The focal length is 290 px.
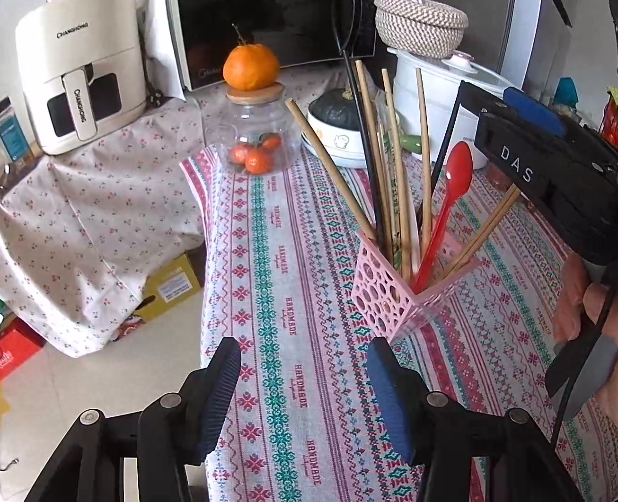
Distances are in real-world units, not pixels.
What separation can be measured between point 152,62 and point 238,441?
1.978ft

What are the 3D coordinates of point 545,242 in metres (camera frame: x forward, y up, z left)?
(0.370, 0.021, -0.399)

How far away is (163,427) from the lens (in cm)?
6.1

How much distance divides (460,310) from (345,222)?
0.18 metres

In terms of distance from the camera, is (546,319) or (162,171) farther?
(162,171)

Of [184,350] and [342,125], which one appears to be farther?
[184,350]

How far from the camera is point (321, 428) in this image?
0.22 meters

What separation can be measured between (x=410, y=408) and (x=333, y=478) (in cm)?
18.0

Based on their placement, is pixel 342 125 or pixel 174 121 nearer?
pixel 342 125

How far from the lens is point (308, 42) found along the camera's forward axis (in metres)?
0.48

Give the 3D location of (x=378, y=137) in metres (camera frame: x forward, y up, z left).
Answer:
(0.200, 0.084, -0.051)

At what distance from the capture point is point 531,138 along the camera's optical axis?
92 millimetres

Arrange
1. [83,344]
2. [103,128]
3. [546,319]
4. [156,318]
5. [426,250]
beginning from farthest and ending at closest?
1. [156,318]
2. [83,344]
3. [103,128]
4. [546,319]
5. [426,250]

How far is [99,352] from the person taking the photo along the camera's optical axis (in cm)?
54.1

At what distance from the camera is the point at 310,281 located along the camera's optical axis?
1.033ft

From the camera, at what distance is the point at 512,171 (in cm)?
10.0

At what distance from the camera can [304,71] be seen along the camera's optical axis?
0.56 meters

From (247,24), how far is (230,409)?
1.832 feet

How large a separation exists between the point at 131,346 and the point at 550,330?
0.80m

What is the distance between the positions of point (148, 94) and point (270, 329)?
499 mm

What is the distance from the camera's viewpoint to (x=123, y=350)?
21.89 inches

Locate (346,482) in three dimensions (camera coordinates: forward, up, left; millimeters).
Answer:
(183, -190, -32)

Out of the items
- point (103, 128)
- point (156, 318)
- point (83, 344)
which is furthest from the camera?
point (156, 318)
